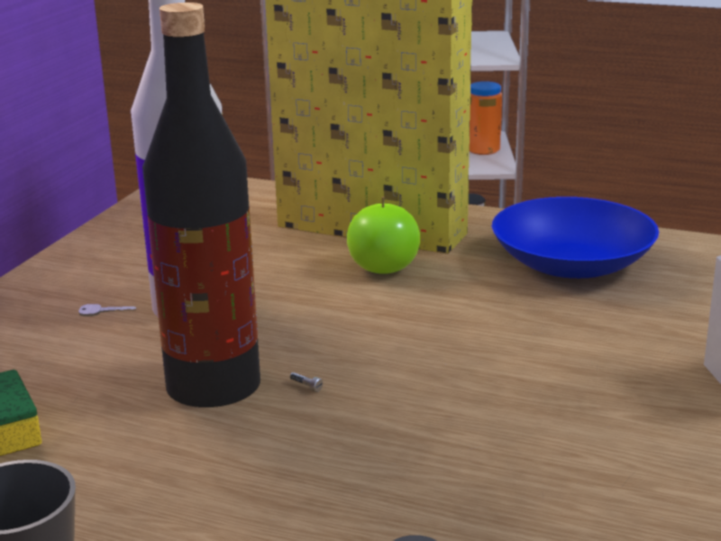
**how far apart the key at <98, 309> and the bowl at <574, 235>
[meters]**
0.473 m

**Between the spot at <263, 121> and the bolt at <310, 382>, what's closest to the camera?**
The bolt at <310, 382>

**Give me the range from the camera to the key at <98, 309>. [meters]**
1.051 m

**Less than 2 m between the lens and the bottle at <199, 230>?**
Yes

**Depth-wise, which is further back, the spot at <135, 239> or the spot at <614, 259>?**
The spot at <135, 239>

